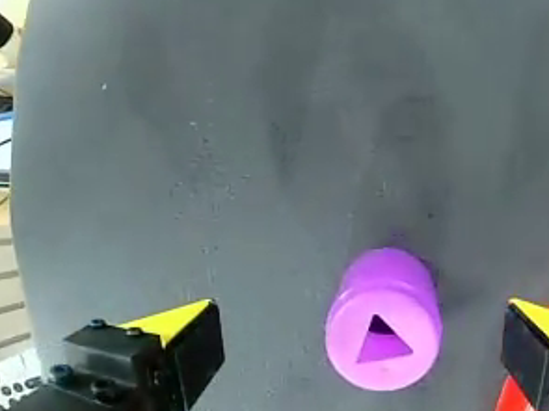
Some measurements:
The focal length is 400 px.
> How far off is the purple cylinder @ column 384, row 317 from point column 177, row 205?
Around 10.6 cm.
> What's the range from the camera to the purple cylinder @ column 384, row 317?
Around 9.0 cm.
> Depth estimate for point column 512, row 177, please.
Around 12.3 cm.
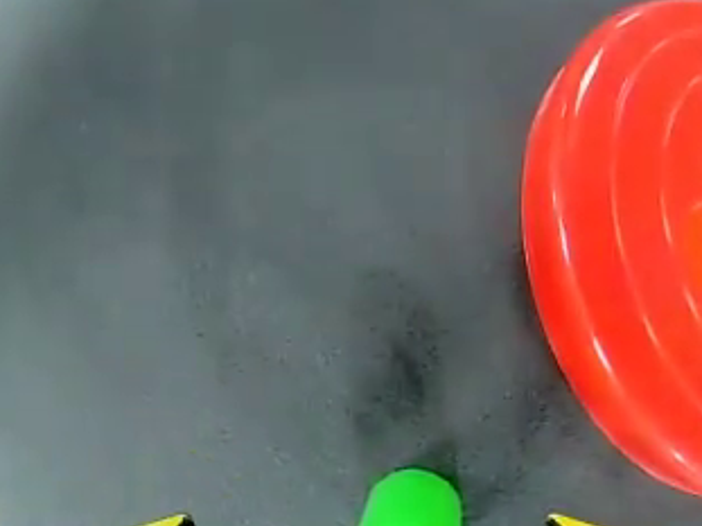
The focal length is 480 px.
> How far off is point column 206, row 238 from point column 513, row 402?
Around 10.5 cm.
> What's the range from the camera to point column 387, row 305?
Around 13.2 cm.
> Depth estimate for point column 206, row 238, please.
Around 14.8 cm.
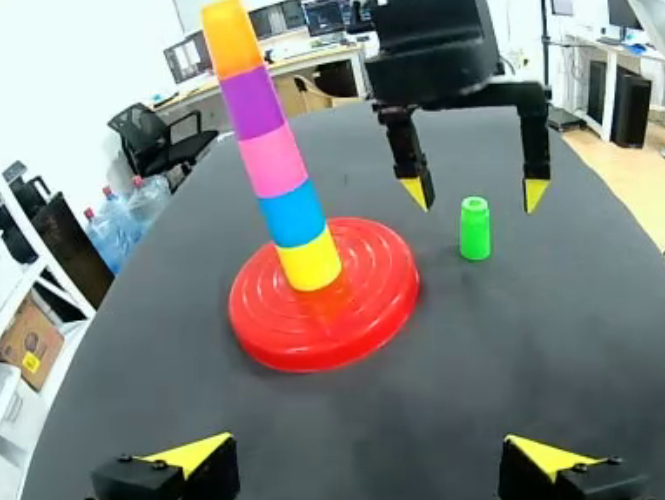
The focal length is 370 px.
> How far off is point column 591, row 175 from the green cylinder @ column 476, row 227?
Around 25.1 cm.
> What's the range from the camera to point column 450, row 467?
Around 18.0 cm.
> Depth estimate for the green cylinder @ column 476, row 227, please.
Around 29.4 cm.
